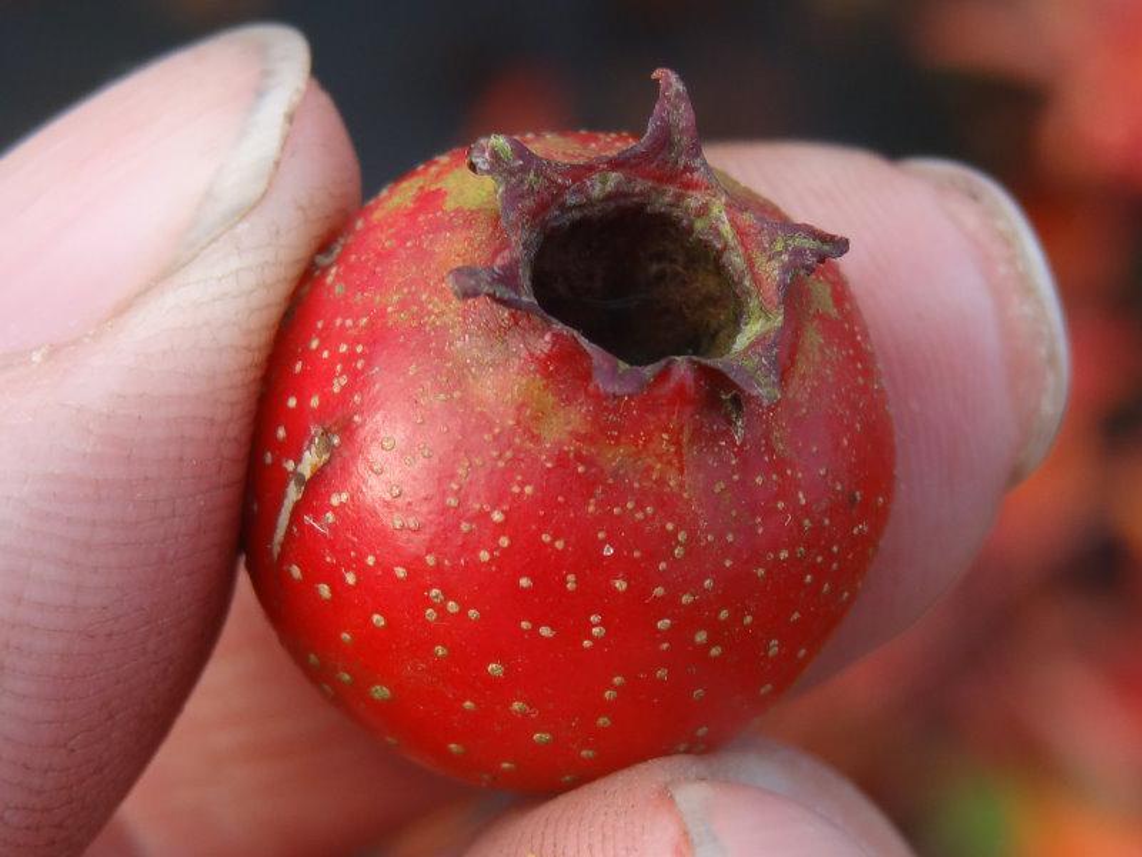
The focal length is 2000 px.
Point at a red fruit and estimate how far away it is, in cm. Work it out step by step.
Pixel: (566, 454)
Edges: (388, 740), (737, 186)
Size in pixels = sqrt((737 - 388)^2 + (740 - 186)^2) = 655 px
Physical size ≈ 2.0 cm
Distance from the camera = focal length * physical size / size in pixels = 2000 * 2.0 / 655 = 6.1 cm
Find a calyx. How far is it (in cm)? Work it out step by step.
Pixel: (660, 194)
Edges: (468, 163), (785, 289)
Size in pixels = sqrt((785 - 468)^2 + (289 - 163)^2) = 341 px
Physical size ≈ 1.0 cm
Distance from the camera = focal length * physical size / size in pixels = 2000 * 1.0 / 341 = 5.9 cm
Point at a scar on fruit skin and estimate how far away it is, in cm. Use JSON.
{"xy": [301, 480], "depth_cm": 6.3}
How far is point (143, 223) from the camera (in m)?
0.07
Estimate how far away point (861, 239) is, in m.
0.08
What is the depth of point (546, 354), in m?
0.06
